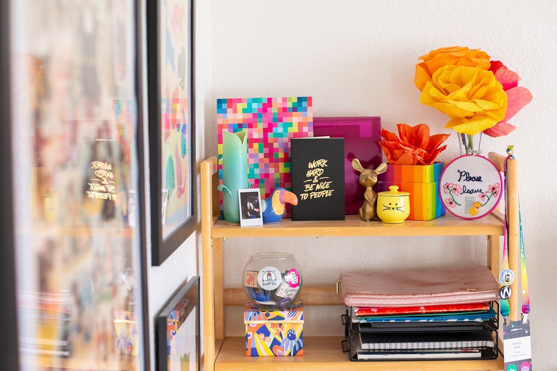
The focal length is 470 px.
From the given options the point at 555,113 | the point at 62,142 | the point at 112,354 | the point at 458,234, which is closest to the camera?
the point at 62,142

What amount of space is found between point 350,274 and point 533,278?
21.6 inches

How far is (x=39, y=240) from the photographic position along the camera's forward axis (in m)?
0.35

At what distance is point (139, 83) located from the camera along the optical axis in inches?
24.1

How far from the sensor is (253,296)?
4.04 ft

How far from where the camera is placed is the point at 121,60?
21.9 inches

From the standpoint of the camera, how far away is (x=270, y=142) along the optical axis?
128 centimetres

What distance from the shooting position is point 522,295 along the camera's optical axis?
1153 mm

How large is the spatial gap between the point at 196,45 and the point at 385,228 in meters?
0.65

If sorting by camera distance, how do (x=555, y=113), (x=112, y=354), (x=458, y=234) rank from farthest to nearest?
(x=555, y=113) → (x=458, y=234) → (x=112, y=354)

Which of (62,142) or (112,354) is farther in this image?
(112,354)

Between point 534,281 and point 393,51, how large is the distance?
0.80 metres

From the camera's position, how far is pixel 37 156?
0.35 metres

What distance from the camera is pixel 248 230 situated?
1126 millimetres

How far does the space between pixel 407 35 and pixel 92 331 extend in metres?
1.21

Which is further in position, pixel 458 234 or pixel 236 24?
pixel 236 24

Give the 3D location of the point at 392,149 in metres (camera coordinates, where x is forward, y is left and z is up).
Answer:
(1.23, -0.30, 0.09)

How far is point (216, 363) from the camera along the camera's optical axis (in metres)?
1.19

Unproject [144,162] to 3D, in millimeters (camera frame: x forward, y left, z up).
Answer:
(652, 186, 32)

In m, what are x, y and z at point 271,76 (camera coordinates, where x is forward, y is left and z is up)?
(1.39, 0.02, 0.32)

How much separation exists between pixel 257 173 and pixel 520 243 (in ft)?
2.25

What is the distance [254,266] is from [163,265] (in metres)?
0.42

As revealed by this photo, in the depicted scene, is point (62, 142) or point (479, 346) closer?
point (62, 142)
